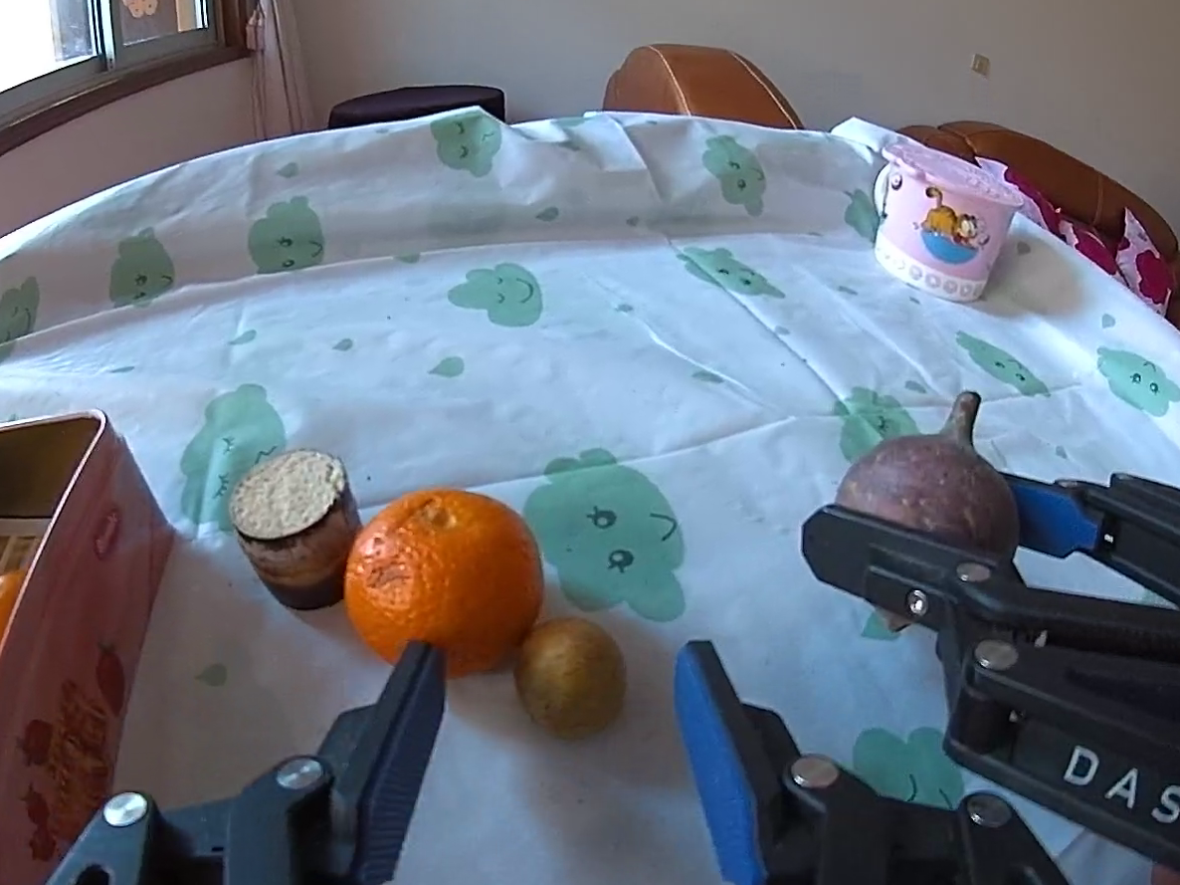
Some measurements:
Would a 2 inches slot accommodate the small brown-green fruit at column 570, row 676 widthwise?
yes
Find the distance between the pink tin box at column 71, row 619 and the large orange at column 444, row 579. Measure in inches. Just the number.
3.7
